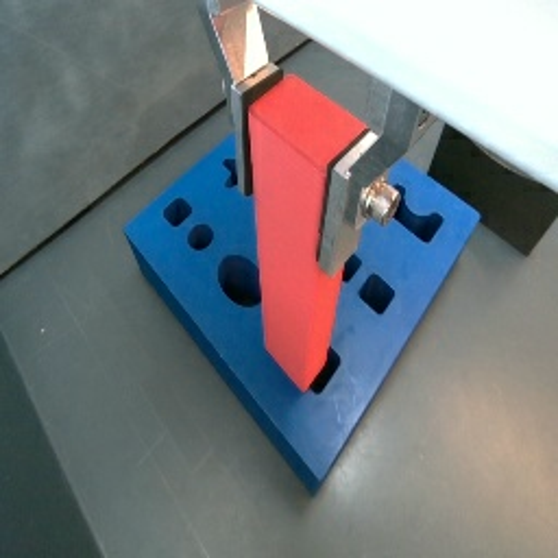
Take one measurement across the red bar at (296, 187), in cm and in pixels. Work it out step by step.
True size ≈ 14.2 cm
Edge pixels: (271, 353), (312, 88)
Size in the image = √((312 − 271)² + (353 − 88)²) = 268 px
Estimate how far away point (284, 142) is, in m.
0.128
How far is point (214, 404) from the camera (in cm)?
28.7
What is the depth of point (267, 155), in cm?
14.0
